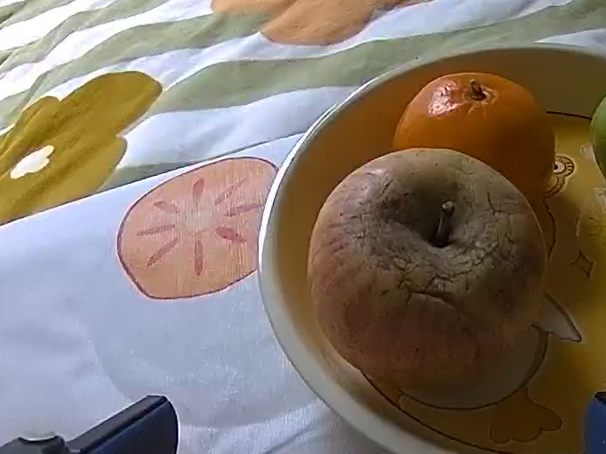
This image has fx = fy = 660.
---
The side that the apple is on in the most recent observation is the right.
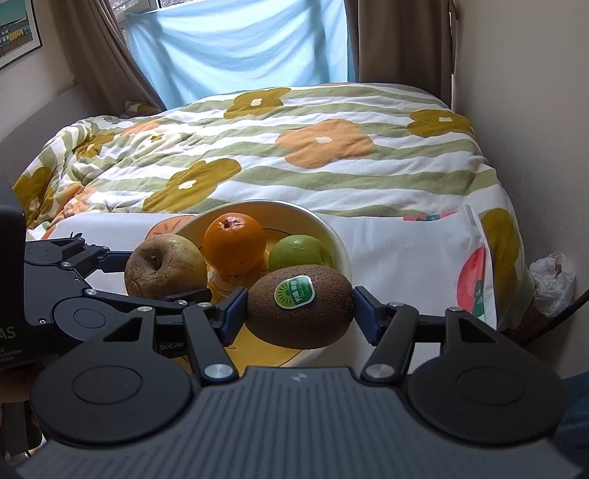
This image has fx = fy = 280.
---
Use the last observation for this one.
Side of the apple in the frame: left.
